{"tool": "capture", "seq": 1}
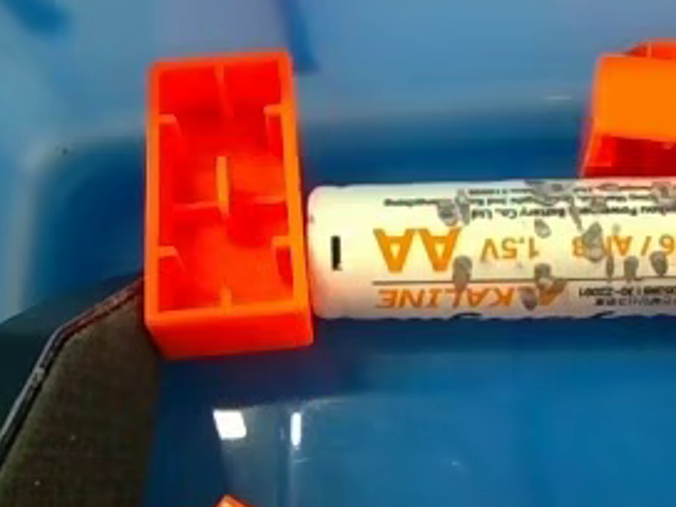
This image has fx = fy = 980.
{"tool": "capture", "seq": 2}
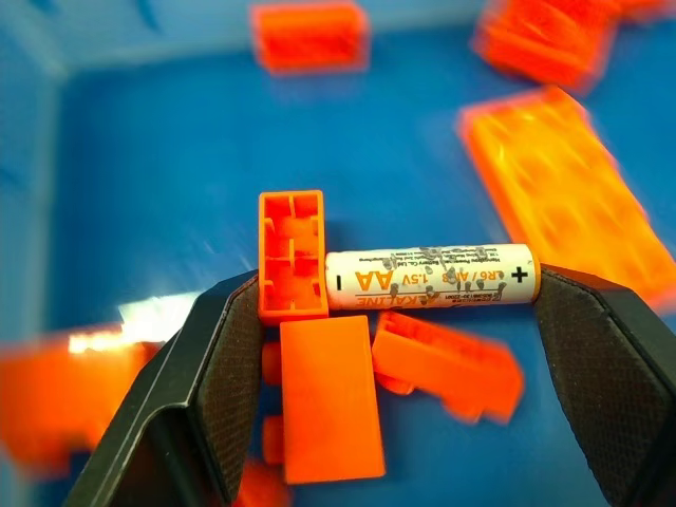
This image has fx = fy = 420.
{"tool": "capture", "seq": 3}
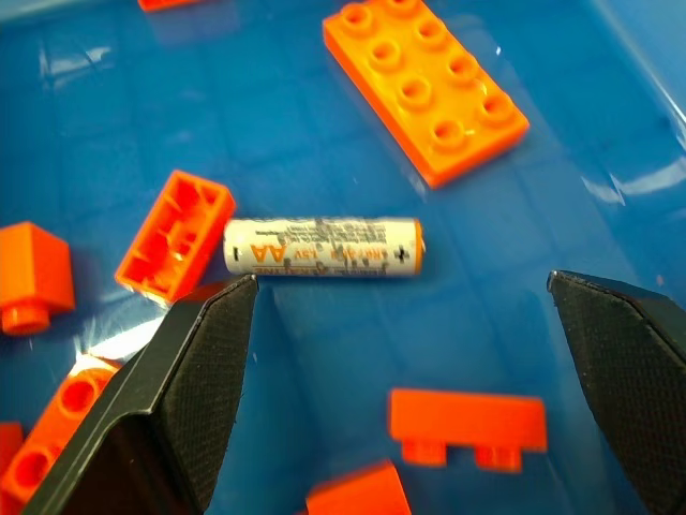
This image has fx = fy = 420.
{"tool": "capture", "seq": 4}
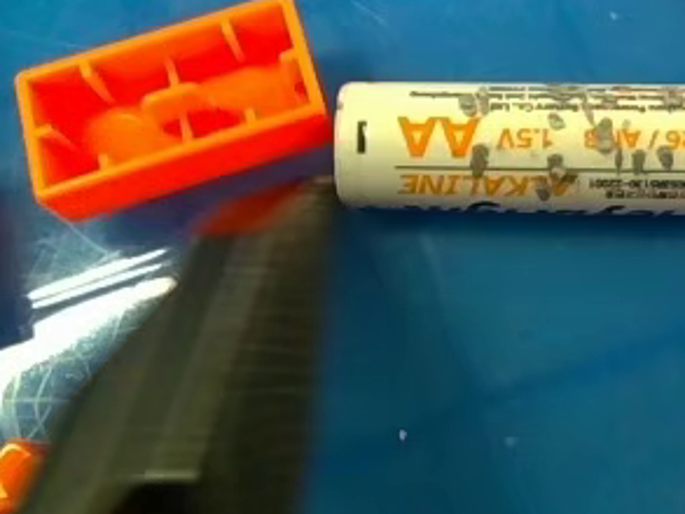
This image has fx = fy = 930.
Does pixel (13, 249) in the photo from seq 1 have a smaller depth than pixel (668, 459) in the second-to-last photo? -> No.
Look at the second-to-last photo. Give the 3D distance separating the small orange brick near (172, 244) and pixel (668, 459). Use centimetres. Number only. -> 10.9
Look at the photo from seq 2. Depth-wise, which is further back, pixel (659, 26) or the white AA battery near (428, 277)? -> pixel (659, 26)
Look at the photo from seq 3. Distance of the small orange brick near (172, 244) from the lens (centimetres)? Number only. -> 10.9
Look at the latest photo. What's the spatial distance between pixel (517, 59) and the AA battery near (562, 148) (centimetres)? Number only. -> 2.0
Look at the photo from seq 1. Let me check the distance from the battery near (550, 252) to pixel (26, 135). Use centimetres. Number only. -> 6.5
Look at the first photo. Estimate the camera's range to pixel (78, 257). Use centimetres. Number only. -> 12.1
